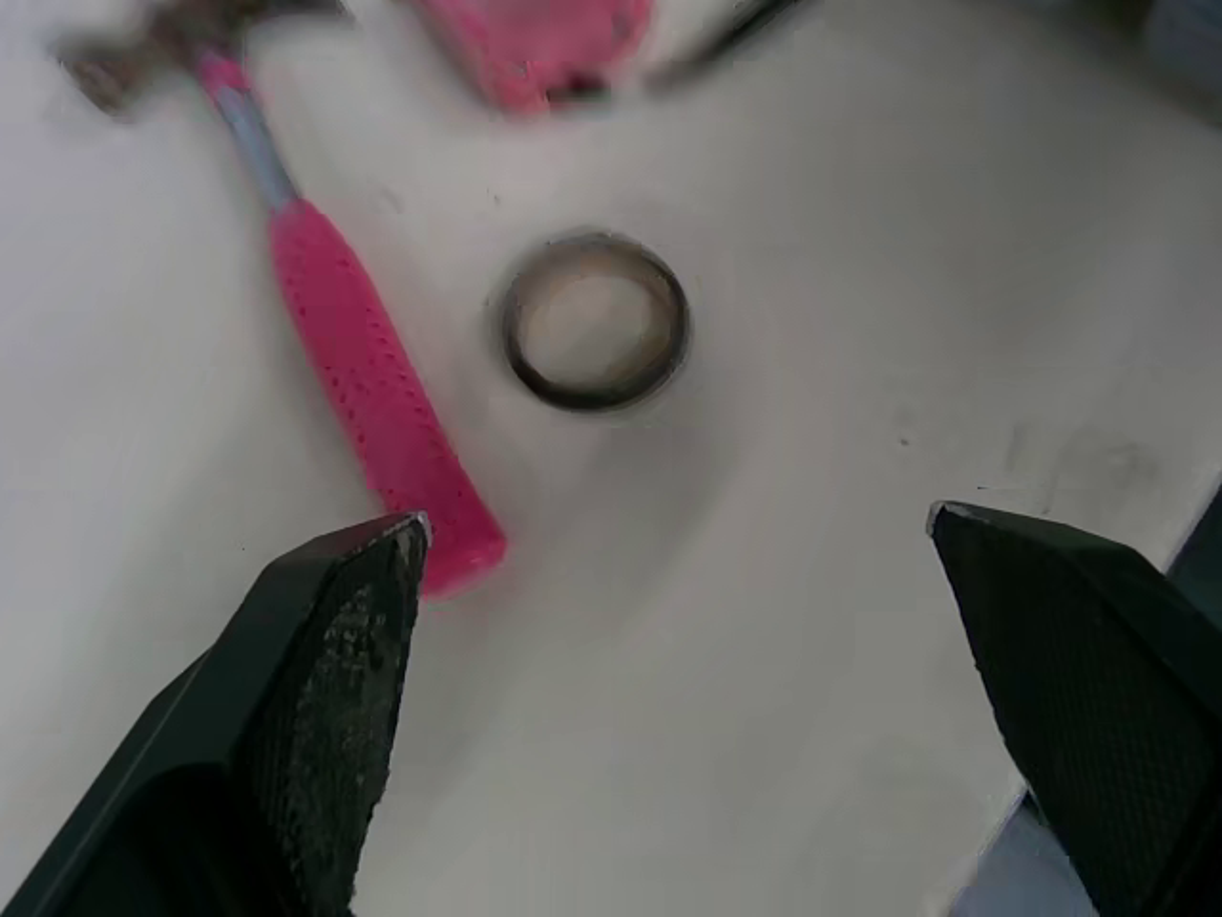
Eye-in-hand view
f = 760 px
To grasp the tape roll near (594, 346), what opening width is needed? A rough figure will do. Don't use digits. four centimetres
